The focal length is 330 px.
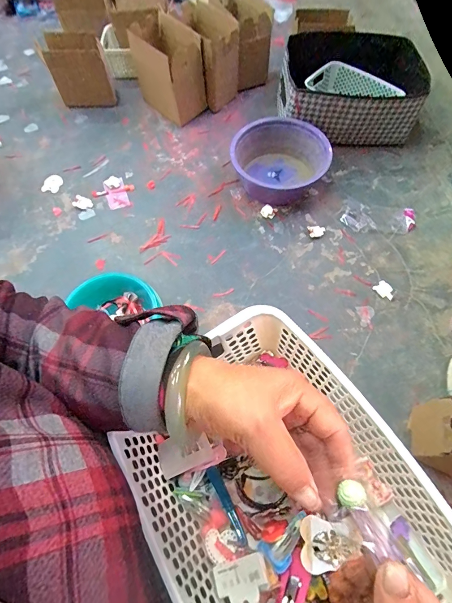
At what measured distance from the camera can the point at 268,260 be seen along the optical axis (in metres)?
0.948

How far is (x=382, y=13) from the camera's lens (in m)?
1.477

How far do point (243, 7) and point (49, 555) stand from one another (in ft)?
5.250

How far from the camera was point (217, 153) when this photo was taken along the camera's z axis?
1127 millimetres

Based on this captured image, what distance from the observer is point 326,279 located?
91.9cm

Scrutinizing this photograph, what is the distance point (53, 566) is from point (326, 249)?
3.029 feet

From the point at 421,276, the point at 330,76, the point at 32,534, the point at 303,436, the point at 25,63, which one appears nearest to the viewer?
the point at 32,534

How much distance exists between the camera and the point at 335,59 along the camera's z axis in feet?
3.778

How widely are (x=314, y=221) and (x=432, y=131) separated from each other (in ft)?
2.032

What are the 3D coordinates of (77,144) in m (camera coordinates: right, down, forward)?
(-0.514, -0.539, 1.164)

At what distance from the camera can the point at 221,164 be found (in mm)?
1113

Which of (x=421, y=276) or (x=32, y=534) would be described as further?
(x=421, y=276)

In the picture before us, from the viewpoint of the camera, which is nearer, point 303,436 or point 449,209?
point 303,436

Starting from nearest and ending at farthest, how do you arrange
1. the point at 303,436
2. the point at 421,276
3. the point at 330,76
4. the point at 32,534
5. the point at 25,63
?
the point at 32,534
the point at 303,436
the point at 421,276
the point at 330,76
the point at 25,63

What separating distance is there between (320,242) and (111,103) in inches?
40.00

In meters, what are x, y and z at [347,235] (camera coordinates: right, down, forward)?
(0.354, -0.190, 0.985)

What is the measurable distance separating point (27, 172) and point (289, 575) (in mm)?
1325

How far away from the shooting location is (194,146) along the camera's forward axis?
44.82 inches

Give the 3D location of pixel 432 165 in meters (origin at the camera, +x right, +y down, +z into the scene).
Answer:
(0.676, -0.443, 1.119)

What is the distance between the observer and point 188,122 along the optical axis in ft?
3.864

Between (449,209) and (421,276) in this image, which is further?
(449,209)

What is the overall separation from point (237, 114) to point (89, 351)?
48.25 inches

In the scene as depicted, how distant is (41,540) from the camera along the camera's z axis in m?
0.159
